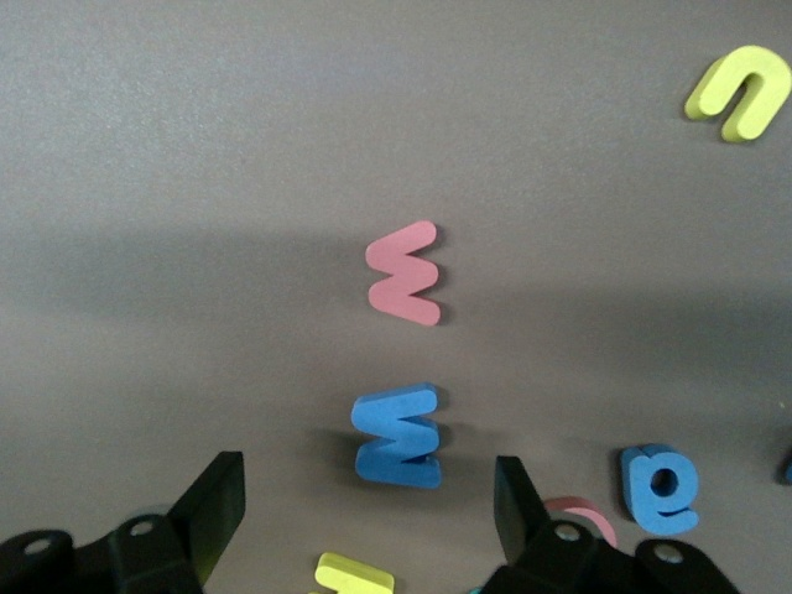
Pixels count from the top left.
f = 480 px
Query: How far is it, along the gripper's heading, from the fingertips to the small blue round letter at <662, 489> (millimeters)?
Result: 11
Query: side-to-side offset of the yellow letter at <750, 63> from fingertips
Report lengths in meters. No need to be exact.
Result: 0.12 right
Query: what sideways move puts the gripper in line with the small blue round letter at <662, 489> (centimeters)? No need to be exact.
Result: 11 right
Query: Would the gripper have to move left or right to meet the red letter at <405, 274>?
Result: right
